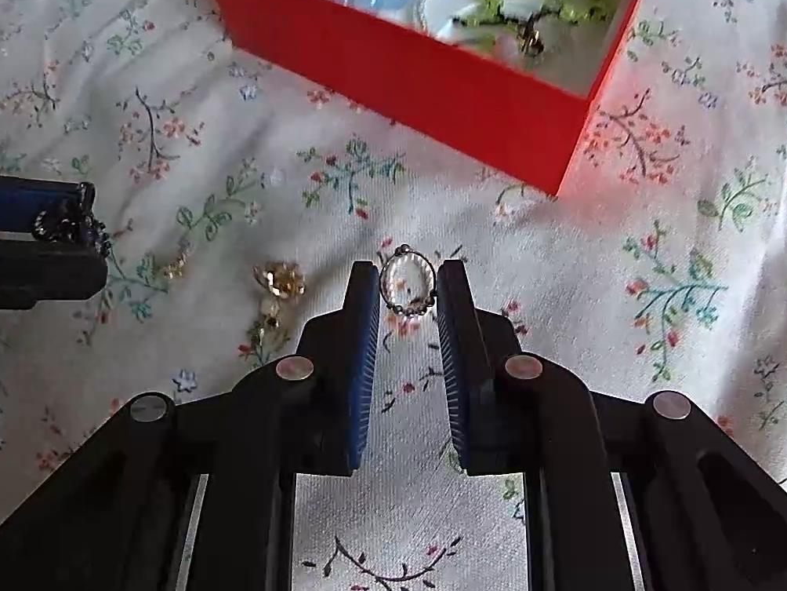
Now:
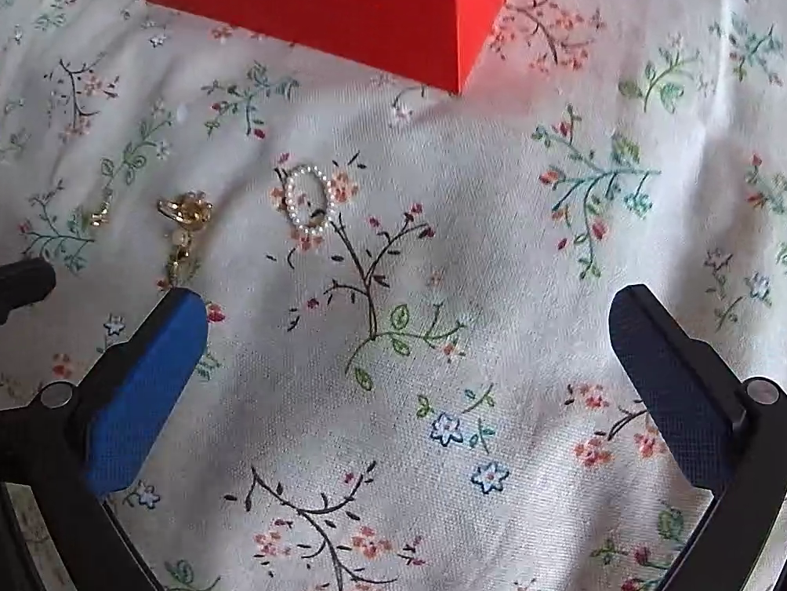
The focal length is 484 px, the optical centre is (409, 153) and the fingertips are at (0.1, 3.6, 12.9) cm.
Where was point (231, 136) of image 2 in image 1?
[331, 212]
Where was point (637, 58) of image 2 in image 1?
[716, 177]
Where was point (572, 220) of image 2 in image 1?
[651, 328]
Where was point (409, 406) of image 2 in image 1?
[497, 489]
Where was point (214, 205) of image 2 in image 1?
[308, 278]
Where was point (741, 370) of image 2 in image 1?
[776, 468]
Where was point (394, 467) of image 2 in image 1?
[477, 542]
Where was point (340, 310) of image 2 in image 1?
[435, 396]
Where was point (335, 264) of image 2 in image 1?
[432, 352]
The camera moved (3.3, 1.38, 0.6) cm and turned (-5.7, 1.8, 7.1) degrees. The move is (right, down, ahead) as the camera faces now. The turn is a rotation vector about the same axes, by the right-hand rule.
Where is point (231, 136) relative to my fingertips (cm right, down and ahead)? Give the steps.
Same point in image 1: (331, 212)
Lens distortion: too large to triangulate
Depth by eye ≈ 17.1 cm
Right of the camera ≈ -6.6 cm
Down from the camera ≈ -0.6 cm
Offset = (right, down, depth) − fingertips = (-6.6, -0.6, 17.1) − (0.1, 3.6, 12.9) = (-6.7, -4.2, 4.2) cm
Is that point where the fingertips would close? no
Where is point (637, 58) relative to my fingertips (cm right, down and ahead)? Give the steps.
Same point in image 1: (716, 177)
Lens distortion: too large to triangulate
Depth by eye ≈ 17.0 cm
Right of the camera ≈ 8.8 cm
Down from the camera ≈ -3.7 cm
Offset = (right, down, depth) − fingertips = (8.8, -3.7, 17.0) − (0.1, 3.6, 12.9) = (8.7, -7.3, 4.1) cm
Is that point where the fingertips would close? no
